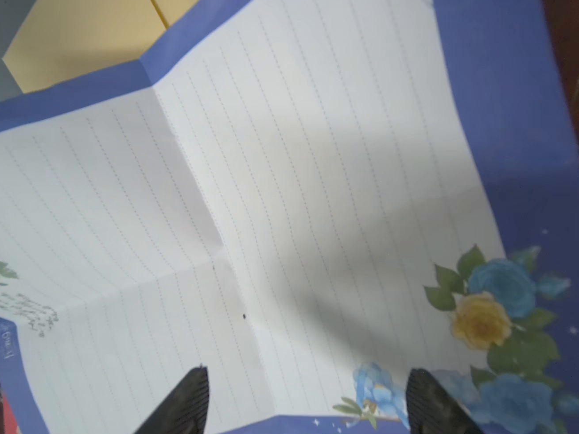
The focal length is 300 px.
Question: Say the depth of point (301, 203).
1: 0.07 meters
2: 0.22 meters
3: 0.12 meters
4: 0.04 meters
Answer: 3

Question: How much is the distance from point (301, 203) to the paper at (281, 196)? Round it.
Answer: 0.01 meters

Question: How far does the paper at (281, 196) lie from the point of view of this shot?
1: 0.08 meters
2: 0.12 meters
3: 0.03 meters
4: 0.05 meters
Answer: 2

Question: Work out how far point (413, 276) is from the camera's viewpoint.
1: 0.07 meters
2: 0.11 meters
Answer: 2

Question: Point (53, 90) is it farther from camera than point (425, 95)?
1: No
2: Yes
Answer: 2

